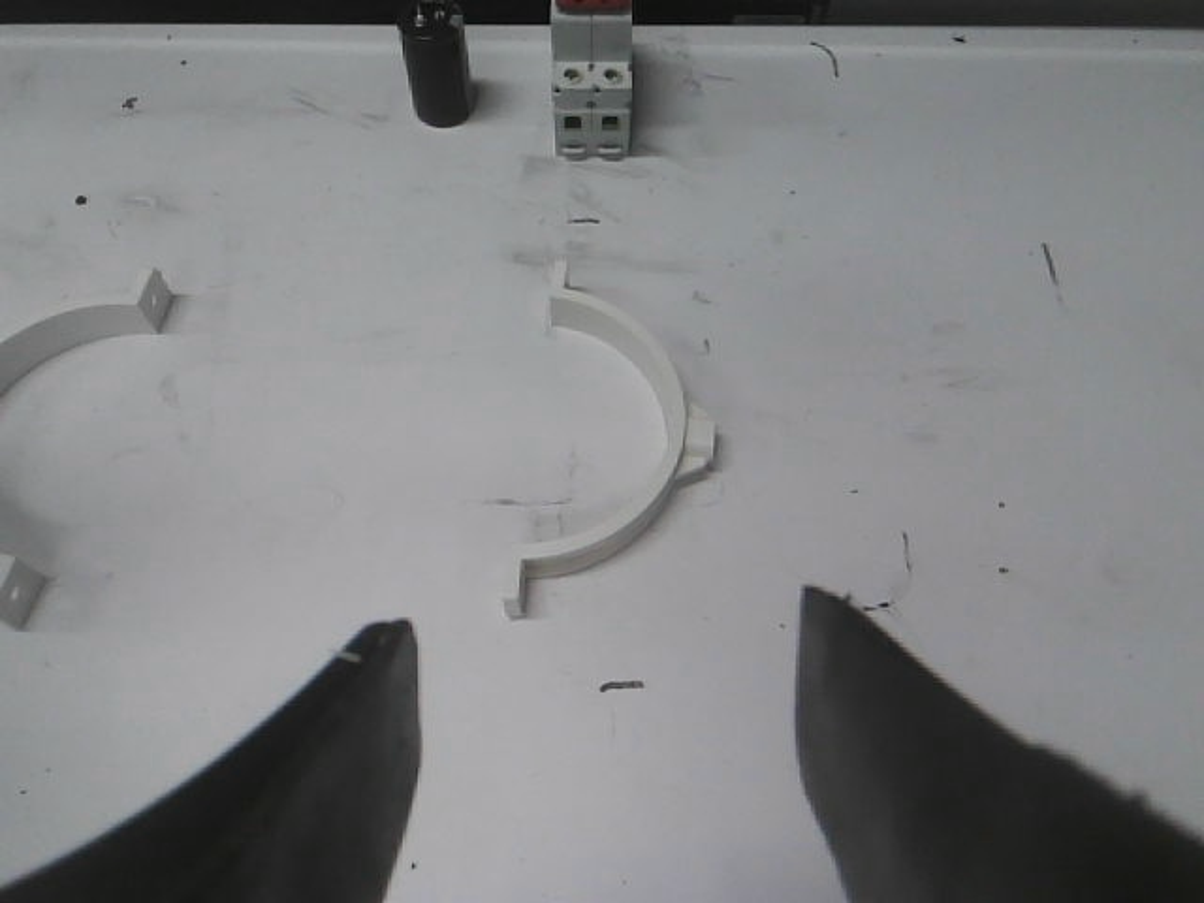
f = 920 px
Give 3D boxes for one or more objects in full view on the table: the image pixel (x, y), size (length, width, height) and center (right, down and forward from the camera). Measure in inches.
1. white curved bracket: [689, 431], [5.5, 2.8, 0.7], [0.3, -0.1, 14.2] in

